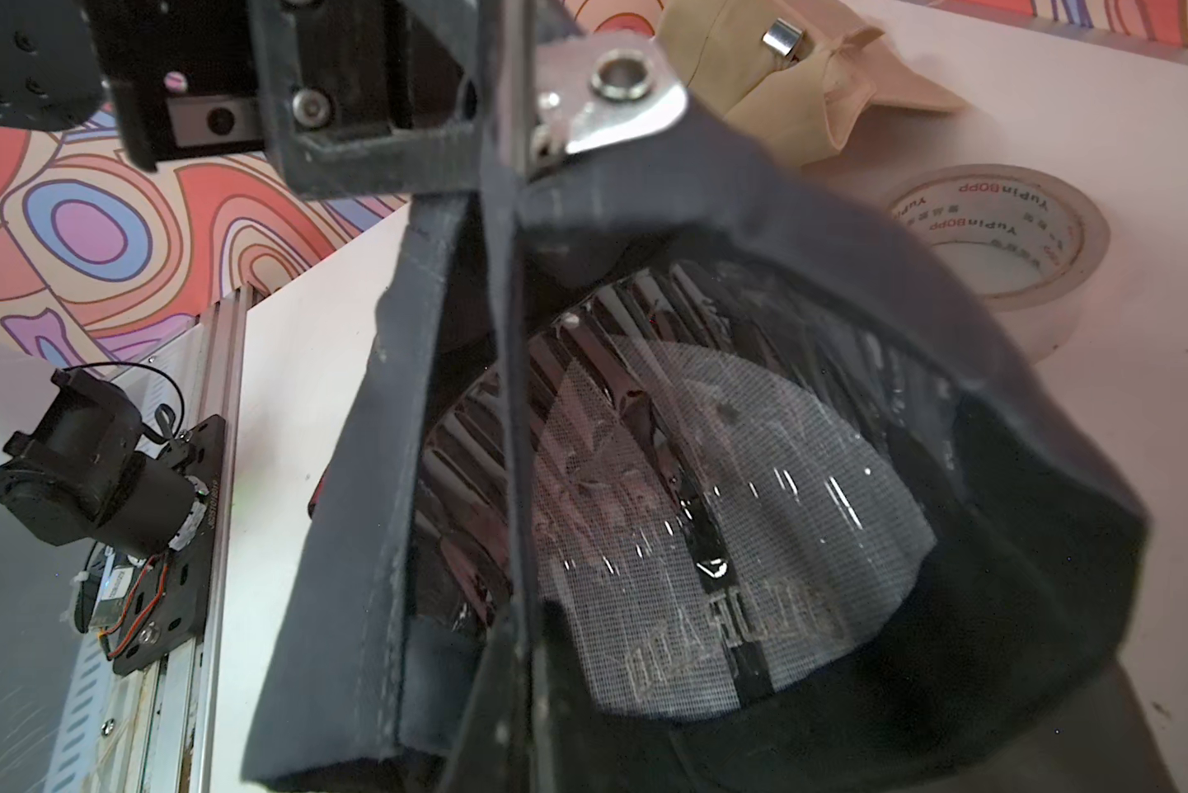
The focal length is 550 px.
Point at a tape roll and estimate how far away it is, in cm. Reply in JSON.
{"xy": [1016, 230], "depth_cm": 30.2}
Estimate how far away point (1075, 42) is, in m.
0.389
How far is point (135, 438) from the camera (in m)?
0.415
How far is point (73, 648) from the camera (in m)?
0.427
